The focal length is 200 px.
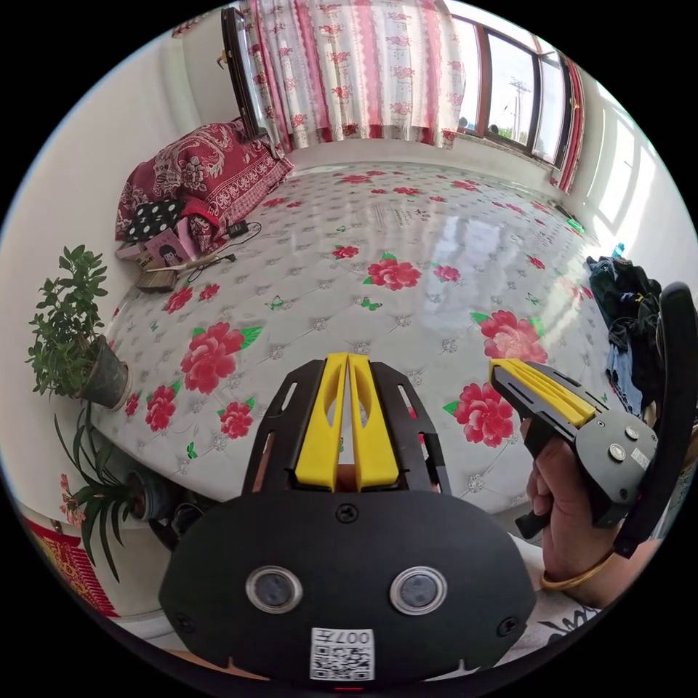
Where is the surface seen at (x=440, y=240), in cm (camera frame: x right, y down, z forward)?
(33.5, -42.7, 66.1)

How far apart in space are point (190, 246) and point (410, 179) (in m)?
1.43

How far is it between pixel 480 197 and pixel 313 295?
4.463 ft

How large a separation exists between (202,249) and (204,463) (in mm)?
921

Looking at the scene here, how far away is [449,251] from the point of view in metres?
0.62

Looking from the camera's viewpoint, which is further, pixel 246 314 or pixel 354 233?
pixel 354 233

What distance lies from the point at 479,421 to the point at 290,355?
0.43m

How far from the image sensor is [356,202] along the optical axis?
879 mm

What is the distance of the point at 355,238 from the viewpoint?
0.69 metres

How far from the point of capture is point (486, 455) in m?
0.31

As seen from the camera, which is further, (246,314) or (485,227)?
(485,227)

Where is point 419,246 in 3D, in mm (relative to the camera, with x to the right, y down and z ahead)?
(240, -380, 643)

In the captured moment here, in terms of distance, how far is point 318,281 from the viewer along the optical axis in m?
0.58

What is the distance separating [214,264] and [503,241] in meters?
1.25

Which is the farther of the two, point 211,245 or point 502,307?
point 211,245

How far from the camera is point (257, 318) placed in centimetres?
52.2

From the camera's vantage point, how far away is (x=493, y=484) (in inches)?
10.99

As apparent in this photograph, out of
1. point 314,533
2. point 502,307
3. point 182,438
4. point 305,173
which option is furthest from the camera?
point 305,173

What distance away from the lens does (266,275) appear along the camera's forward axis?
0.62 m

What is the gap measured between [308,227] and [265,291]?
0.40 m

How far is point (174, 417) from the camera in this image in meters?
0.39

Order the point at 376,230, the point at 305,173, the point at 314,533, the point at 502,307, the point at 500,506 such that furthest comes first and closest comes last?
the point at 305,173 > the point at 376,230 > the point at 502,307 > the point at 500,506 > the point at 314,533

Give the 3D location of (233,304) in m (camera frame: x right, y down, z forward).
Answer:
(-0.369, -0.153, 0.563)
